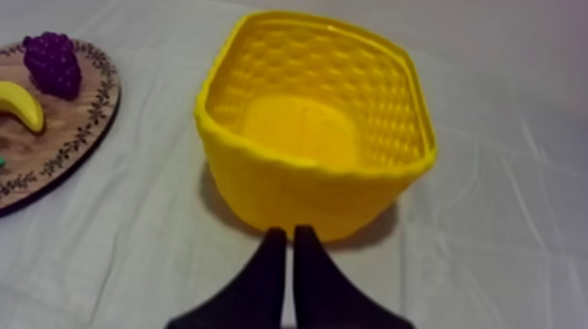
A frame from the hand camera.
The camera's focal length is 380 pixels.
What distance is there between the yellow basket near (288, 186) and point (78, 33)?
Estimated: 0.441 m.
Tell me which of the yellow basket near (288, 186) and point (78, 33) sits nearer to the lens.
The yellow basket near (288, 186), by the look of it.
I'd like to know the distance between point (465, 104) and point (466, 50).
About 0.145 m.
Tell me if point (428, 252) is nearer to the camera than 0.65 m. True or false?
True
How far away from the viewer does point (465, 104) sit?
0.531 m, roughly.
Point (466, 50) or point (5, 240): which one is farther away from the camera?
point (466, 50)
